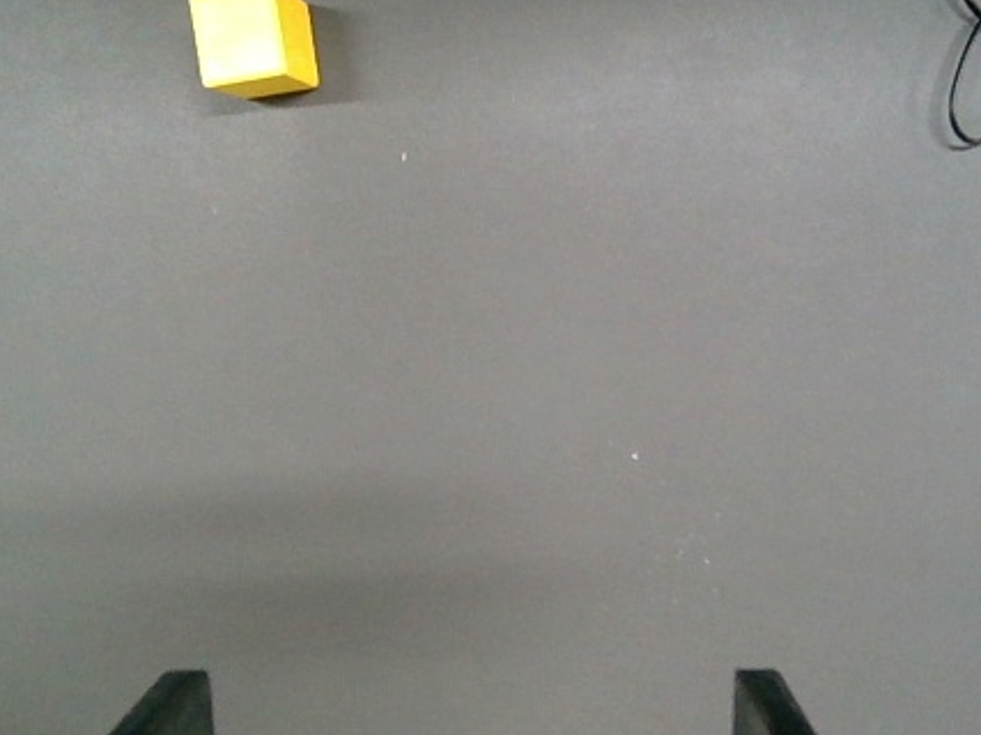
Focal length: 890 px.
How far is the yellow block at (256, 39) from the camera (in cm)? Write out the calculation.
Physical size ≈ 6.4 cm
Opposite edges: (199, 49), (310, 31)
Size in the image = √((310 − 199)² + (49 − 31)²) = 112 px
Depth = focal length × physical size ÷ size in the image = 890 × 6.4 ÷ 112 = 50.9 cm
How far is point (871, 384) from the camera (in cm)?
55.5
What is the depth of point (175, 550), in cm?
58.3
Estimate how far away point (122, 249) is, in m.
0.55
